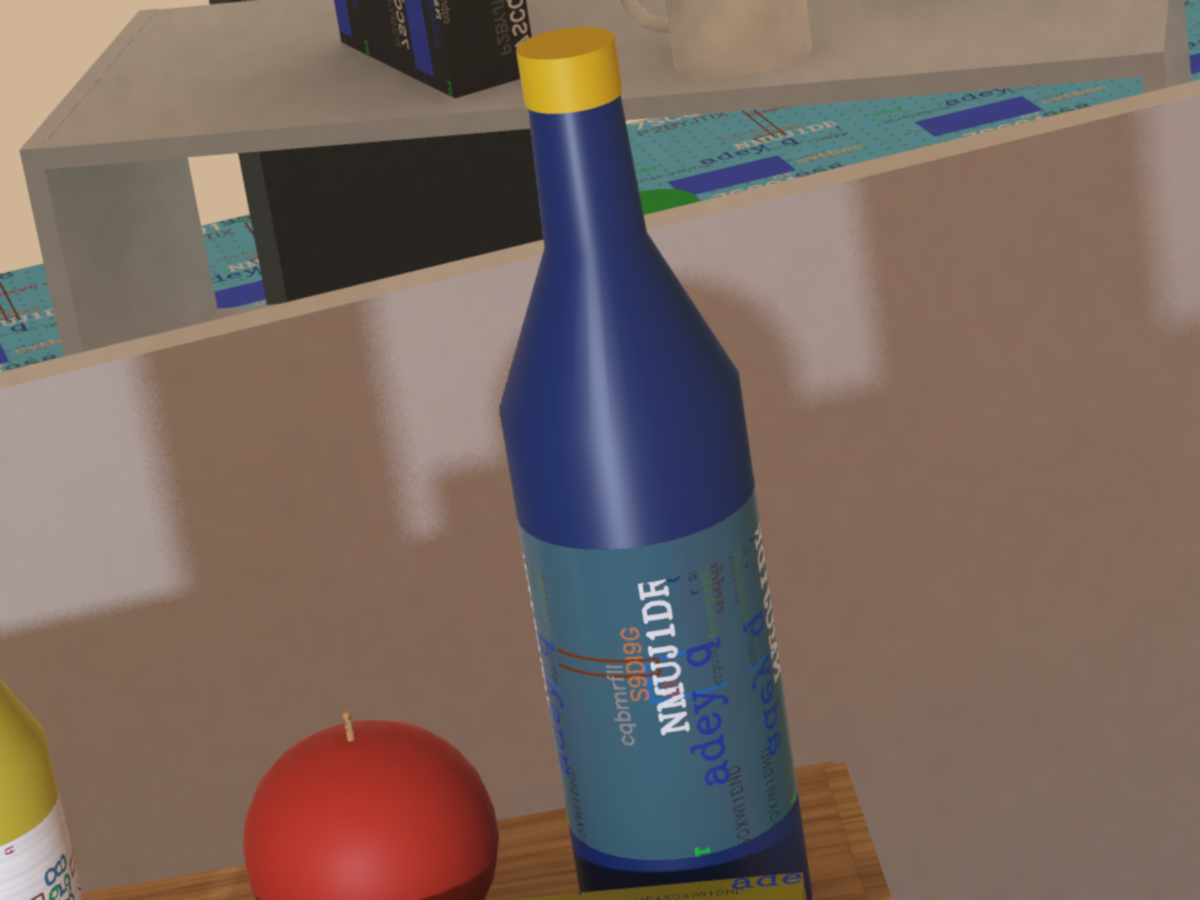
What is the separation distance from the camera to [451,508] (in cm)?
177.6

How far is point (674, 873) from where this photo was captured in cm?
123.9

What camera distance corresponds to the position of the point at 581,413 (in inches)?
46.50

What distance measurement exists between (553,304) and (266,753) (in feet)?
2.125

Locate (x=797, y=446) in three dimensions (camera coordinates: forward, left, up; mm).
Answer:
(1818, -92, 2)

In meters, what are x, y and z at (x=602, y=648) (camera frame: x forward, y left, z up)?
(1.210, -0.001, -0.062)

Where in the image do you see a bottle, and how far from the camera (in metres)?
(639, 522), 1.190 metres

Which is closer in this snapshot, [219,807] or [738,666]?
[738,666]

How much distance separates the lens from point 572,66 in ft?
3.793

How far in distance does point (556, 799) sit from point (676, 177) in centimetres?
401.2

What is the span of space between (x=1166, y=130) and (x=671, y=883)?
690 millimetres

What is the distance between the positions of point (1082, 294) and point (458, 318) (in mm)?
306

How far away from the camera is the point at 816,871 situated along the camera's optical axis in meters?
1.297

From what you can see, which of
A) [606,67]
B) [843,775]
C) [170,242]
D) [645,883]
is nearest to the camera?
[606,67]

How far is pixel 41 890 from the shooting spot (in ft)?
3.822

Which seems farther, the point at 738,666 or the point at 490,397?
the point at 490,397

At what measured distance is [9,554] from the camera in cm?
172.0

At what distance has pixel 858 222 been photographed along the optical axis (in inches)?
70.38
